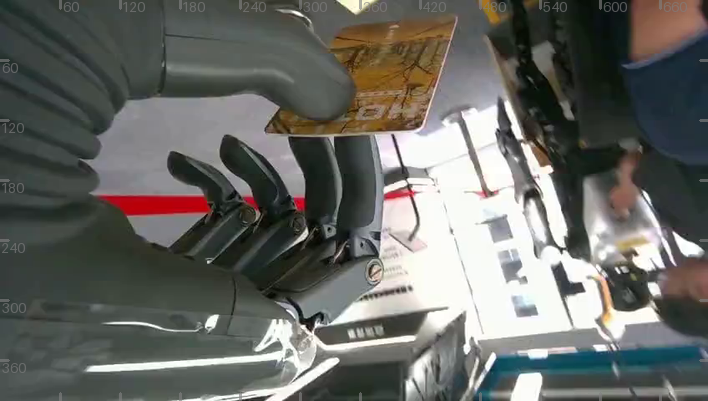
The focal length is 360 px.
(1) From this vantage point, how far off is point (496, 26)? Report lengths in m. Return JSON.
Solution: {"value_m": 2.37}
